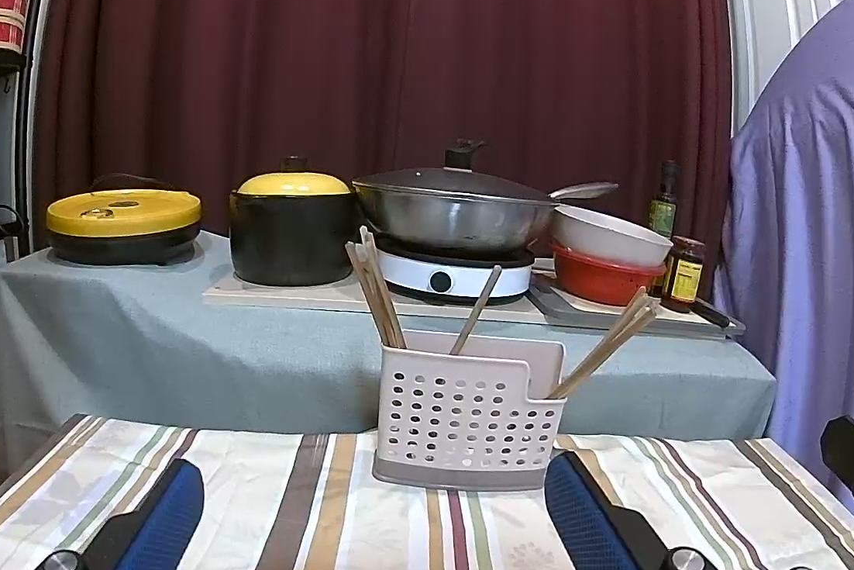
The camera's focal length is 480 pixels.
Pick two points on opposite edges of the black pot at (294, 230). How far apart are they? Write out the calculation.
Real size ≈ 20.5 cm
Edge pixels: (230, 222), (357, 222)
Apparent size = 357 - 230 = 127 px
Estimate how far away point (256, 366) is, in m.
0.611
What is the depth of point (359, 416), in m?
0.620
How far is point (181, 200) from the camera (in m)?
0.827
